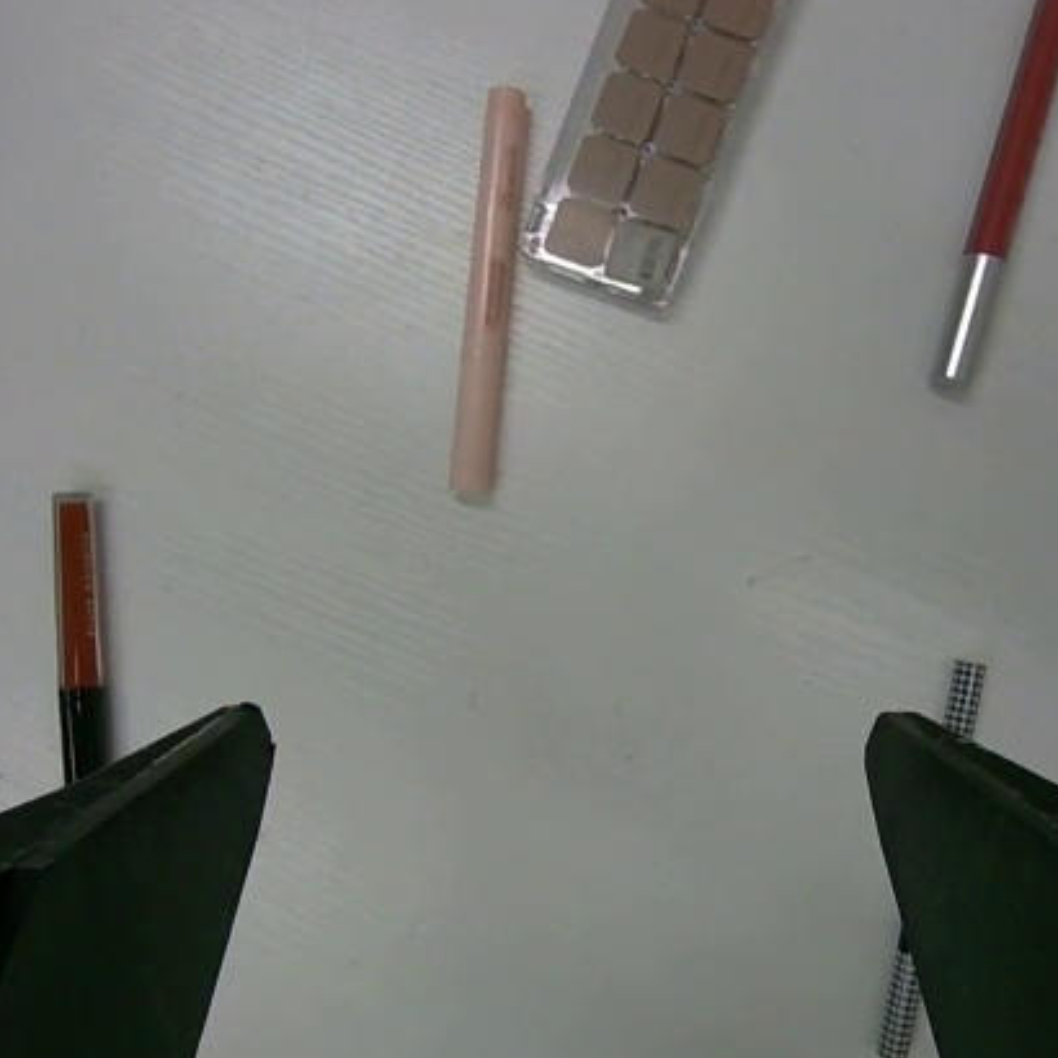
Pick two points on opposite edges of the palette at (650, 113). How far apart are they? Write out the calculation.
True span ~ 5.3 cm
Edge pixels: (578, 86), (730, 144)
Span in pixels = sqrt((730 - 578)**2 + (144 - 86)**2) = 163 px
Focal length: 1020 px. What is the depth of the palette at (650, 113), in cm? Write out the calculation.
Depth = focal length * true span / span in pixels = 1020 * 5.3 / 163 = 33.2 cm
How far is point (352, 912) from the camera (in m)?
0.337
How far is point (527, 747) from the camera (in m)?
0.331
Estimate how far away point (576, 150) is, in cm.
32.0
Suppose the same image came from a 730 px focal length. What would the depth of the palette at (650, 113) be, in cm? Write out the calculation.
Depth = focal length * true span / span in pixels = 730 * 5.3 / 163 = 23.7 cm
